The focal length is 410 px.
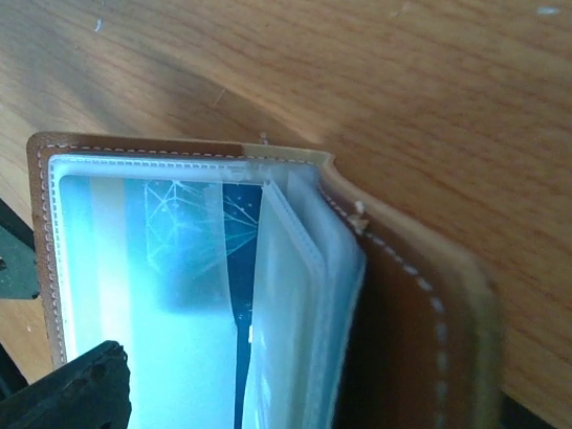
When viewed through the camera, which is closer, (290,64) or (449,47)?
(449,47)

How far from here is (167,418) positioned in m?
0.119

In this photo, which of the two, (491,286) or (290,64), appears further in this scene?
(290,64)

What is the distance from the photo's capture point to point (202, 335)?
111 mm

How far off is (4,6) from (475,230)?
22.2 centimetres

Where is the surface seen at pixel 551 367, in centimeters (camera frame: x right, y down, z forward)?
(5.3, 3.1, 8.2)

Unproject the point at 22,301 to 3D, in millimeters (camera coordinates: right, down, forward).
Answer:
(-152, 50, 228)

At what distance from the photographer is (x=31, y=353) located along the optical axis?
0.763 ft

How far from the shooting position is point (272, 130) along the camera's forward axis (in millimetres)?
112

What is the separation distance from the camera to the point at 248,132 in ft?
0.383

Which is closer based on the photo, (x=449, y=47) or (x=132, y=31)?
(x=449, y=47)

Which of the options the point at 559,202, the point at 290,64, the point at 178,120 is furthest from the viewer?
the point at 178,120

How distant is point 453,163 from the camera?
0.286ft

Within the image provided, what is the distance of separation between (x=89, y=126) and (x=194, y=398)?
11.2cm

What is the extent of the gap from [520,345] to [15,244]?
0.133 m

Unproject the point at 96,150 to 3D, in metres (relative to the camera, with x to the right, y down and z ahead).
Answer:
(-0.047, -0.016, 0.100)

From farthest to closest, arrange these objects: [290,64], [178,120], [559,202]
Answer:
[178,120] → [290,64] → [559,202]

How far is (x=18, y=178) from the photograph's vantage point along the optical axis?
0.676 feet

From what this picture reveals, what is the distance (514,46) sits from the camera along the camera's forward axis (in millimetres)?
78

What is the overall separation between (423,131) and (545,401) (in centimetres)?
6.1

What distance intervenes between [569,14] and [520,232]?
1.56 inches

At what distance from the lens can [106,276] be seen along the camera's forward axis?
0.356ft

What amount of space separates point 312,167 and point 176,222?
3.7cm
